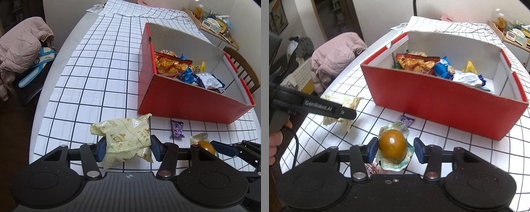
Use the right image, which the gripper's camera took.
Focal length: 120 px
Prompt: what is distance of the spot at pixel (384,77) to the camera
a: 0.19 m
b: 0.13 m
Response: a

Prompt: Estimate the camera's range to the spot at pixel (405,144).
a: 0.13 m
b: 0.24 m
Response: a

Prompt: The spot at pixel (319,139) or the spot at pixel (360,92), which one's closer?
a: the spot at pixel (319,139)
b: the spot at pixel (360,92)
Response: a

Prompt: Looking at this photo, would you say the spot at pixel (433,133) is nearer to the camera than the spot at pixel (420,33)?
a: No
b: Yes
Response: b

